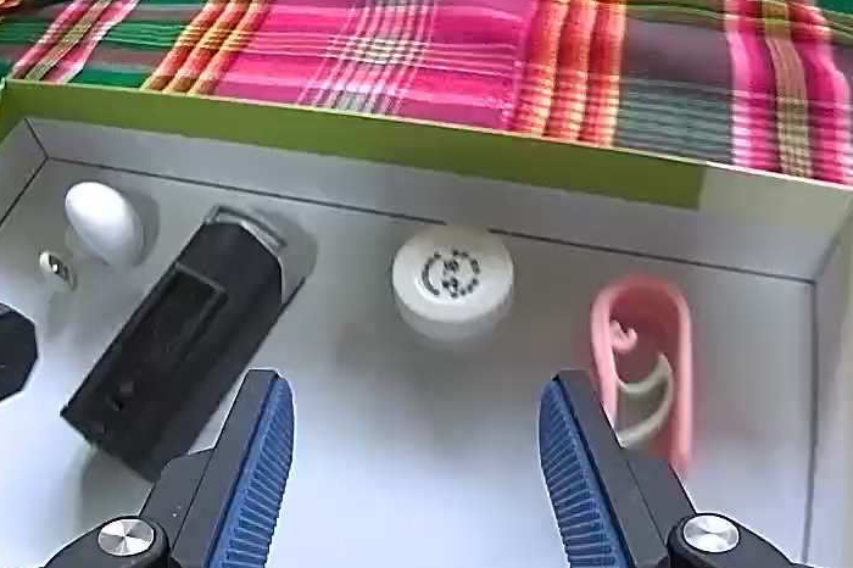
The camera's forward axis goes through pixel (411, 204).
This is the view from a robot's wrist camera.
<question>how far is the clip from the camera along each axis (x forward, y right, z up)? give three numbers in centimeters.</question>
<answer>(15.0, 4.9, -3.0)</answer>
